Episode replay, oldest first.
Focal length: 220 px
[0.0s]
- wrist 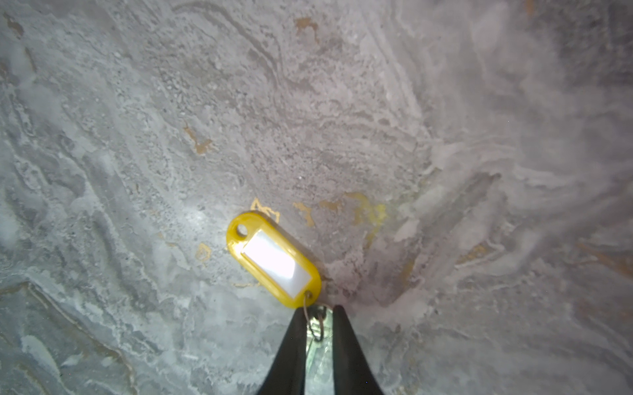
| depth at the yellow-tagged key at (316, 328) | 10.3 centimeters. |
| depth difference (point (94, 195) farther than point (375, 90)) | 2.1 centimeters. |
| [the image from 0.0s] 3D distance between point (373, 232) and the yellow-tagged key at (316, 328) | 5.0 centimeters. |
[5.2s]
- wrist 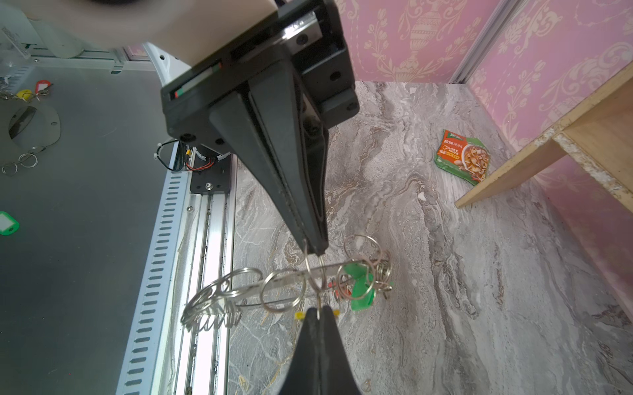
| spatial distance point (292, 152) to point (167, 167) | 44.1 centimeters. |
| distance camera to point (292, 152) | 10.0 centimeters. |
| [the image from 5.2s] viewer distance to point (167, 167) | 43.7 centimeters. |
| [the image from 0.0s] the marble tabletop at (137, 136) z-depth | 10.0 centimeters. |
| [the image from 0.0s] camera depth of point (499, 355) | 9.5 centimeters. |
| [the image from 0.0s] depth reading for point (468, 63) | 8.1 centimeters. |
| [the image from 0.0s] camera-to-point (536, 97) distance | 8.0 centimeters. |
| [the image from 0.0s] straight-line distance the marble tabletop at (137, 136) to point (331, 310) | 11.5 centimeters. |
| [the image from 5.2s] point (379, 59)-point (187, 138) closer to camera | Point (187, 138). |
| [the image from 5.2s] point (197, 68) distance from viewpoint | 11.3 centimeters. |
